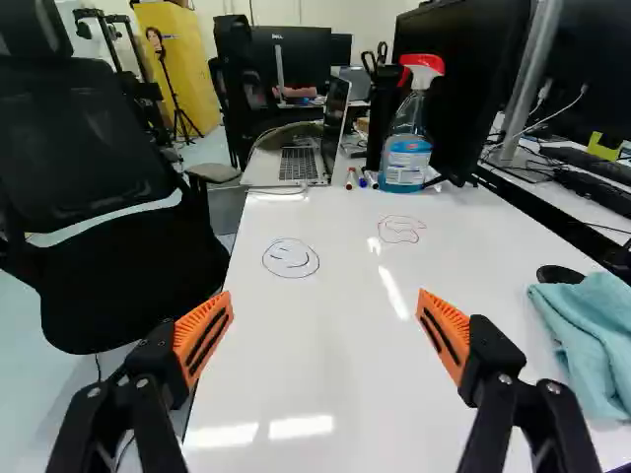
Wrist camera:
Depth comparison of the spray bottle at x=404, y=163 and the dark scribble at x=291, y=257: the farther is the spray bottle.
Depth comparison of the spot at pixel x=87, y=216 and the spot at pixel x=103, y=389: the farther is the spot at pixel x=87, y=216.
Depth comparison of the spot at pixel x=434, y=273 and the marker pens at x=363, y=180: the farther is the marker pens at x=363, y=180.
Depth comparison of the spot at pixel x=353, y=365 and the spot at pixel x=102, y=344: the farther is the spot at pixel x=102, y=344.
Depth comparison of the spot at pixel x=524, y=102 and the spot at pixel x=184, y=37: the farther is the spot at pixel x=184, y=37.
